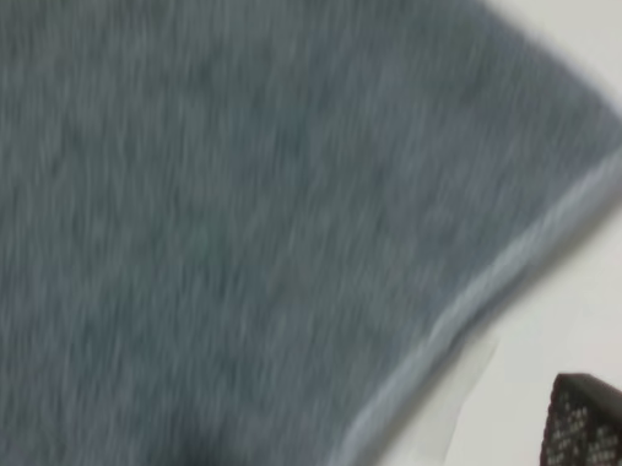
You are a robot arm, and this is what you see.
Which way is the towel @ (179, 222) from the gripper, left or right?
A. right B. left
B. left
